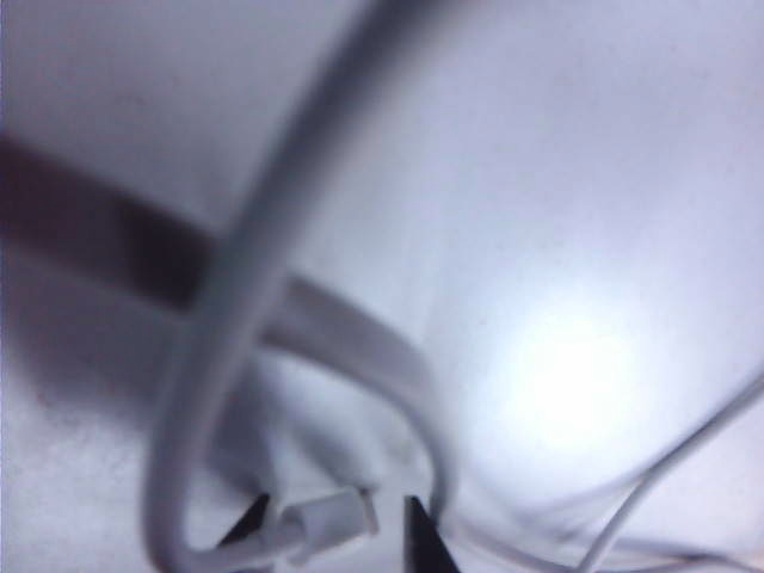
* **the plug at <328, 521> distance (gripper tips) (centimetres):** 1.2
